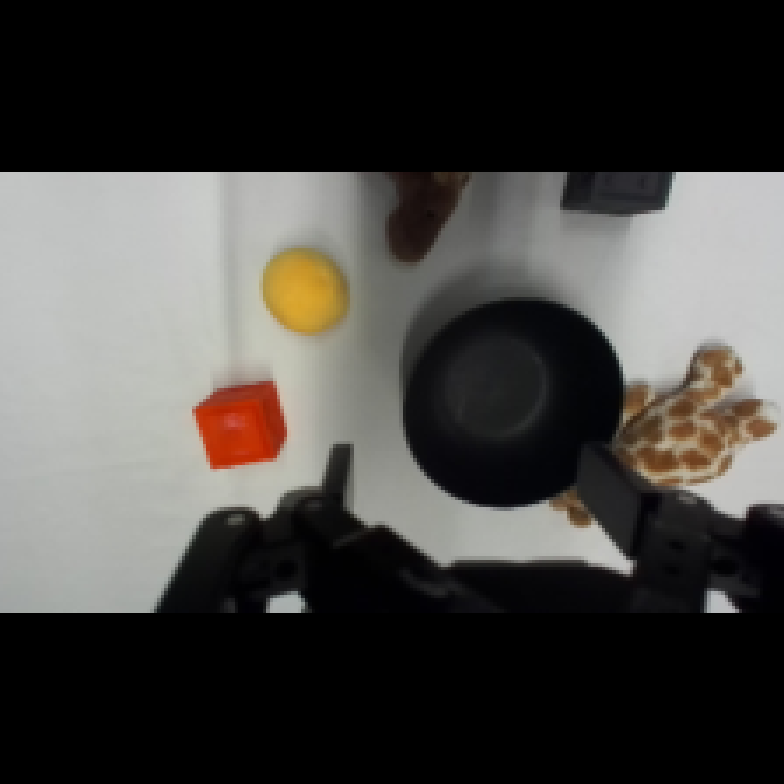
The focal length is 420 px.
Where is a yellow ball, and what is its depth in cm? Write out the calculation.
Location: (306, 288)
Opposite edges: (264, 292), (348, 292)
Span in the image = 348 - 264 = 84 px
Physical span ≈ 6.2 cm
Distance = focal length * physical span / span in the image = 420 * 6.2 / 84 = 31.0 cm
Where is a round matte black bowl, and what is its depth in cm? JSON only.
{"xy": [512, 400], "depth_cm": 39.2}
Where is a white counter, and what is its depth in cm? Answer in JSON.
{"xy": [106, 316], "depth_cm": 36.7}
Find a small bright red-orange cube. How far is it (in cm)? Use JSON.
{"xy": [239, 425], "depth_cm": 34.4}
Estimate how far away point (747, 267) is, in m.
0.368
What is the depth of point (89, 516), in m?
0.425
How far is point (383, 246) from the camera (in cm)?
35.6
